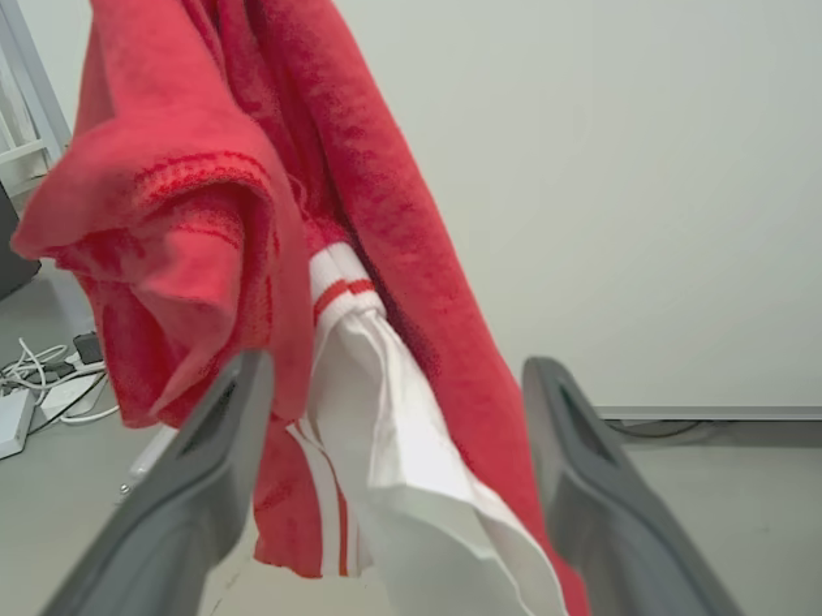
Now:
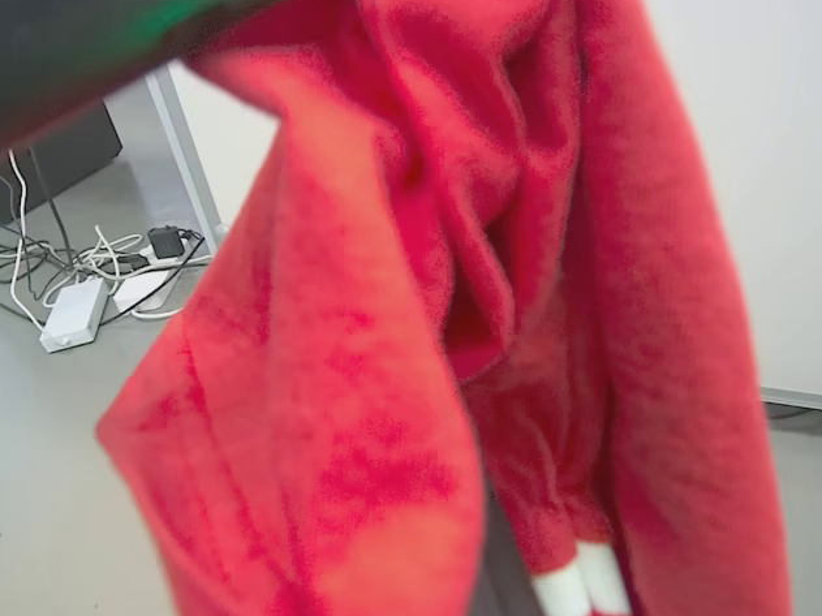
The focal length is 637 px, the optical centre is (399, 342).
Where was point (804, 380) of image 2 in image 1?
[684, 395]
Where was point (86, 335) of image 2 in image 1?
[14, 445]
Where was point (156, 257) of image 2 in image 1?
[83, 362]
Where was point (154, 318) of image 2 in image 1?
[85, 421]
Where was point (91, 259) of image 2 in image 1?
[16, 372]
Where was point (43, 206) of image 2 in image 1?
out of view
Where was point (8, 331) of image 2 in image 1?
out of view
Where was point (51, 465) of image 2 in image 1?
out of view
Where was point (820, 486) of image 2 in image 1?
[714, 487]
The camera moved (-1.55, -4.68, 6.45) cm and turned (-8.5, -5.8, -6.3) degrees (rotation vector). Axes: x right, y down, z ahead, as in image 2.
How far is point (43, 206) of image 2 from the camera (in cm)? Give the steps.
Match in image 1: out of view, so can't triangulate
Estimated depth: about 174.4 cm
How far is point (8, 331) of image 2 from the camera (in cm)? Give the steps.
Match in image 1: out of view, so can't triangulate
Estimated depth: about 125.9 cm
